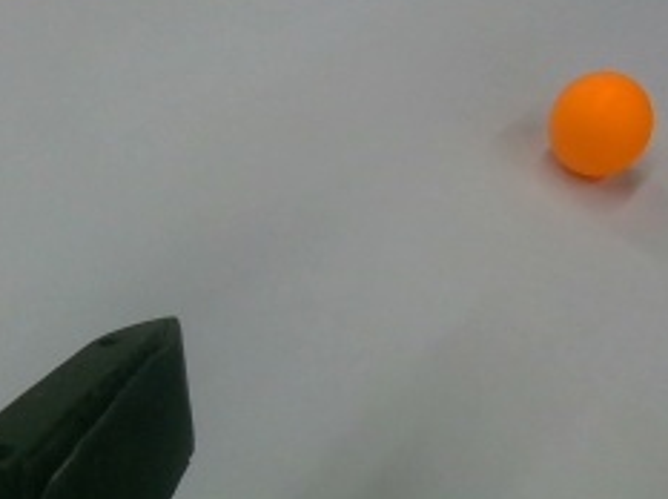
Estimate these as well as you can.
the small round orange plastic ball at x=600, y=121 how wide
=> 0.038 metres
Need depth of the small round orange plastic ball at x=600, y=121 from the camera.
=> 0.230 metres
